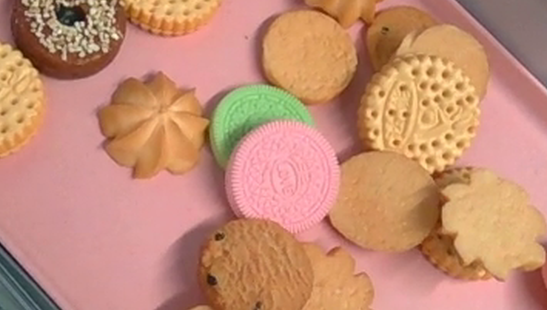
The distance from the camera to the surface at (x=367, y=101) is 0.280 m.
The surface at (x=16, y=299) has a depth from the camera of 0.222 m.
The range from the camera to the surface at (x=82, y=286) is 0.232 m.
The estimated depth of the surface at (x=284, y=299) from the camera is 0.230 m.
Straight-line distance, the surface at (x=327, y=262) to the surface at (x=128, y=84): 0.103 m.
